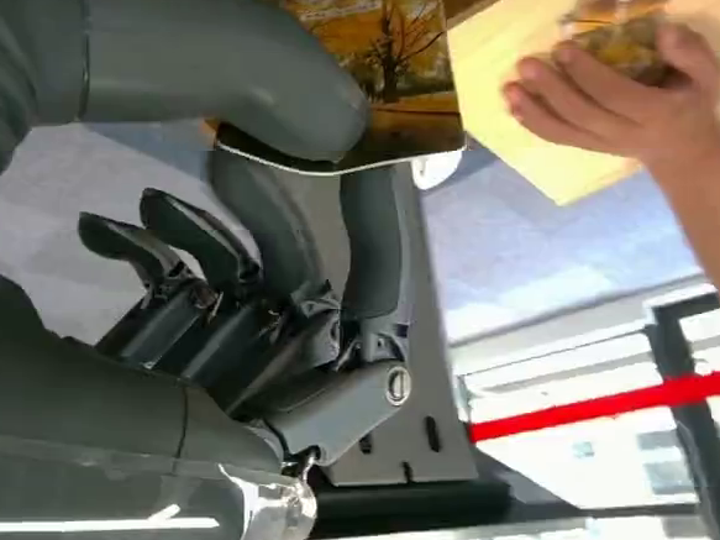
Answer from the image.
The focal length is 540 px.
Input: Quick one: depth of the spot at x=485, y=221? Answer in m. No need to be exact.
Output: around 2.06 m
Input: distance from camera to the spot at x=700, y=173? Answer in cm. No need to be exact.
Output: around 40 cm
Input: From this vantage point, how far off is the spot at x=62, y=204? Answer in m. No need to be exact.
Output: around 1.66 m
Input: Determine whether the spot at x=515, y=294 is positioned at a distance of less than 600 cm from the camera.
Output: yes
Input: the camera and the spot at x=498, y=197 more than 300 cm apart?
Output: no
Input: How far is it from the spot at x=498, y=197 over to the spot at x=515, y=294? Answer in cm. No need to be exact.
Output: around 103 cm
